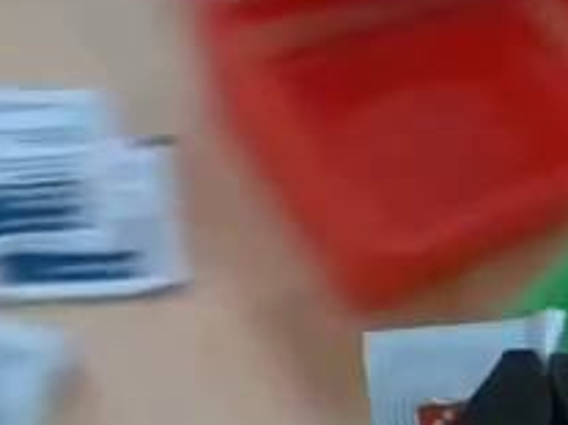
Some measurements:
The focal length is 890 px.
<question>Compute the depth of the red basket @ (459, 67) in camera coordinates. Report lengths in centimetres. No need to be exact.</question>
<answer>~31 centimetres.</answer>
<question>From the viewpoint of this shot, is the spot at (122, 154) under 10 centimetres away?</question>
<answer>No.</answer>
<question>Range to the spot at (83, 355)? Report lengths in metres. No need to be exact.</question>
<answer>~0.23 metres.</answer>
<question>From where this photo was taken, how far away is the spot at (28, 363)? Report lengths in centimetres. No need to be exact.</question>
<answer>~23 centimetres.</answer>
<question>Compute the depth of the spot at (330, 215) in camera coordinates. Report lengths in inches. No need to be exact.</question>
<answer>~9 inches.</answer>
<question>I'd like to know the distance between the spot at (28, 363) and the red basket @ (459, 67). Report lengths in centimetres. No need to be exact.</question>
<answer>~17 centimetres.</answer>
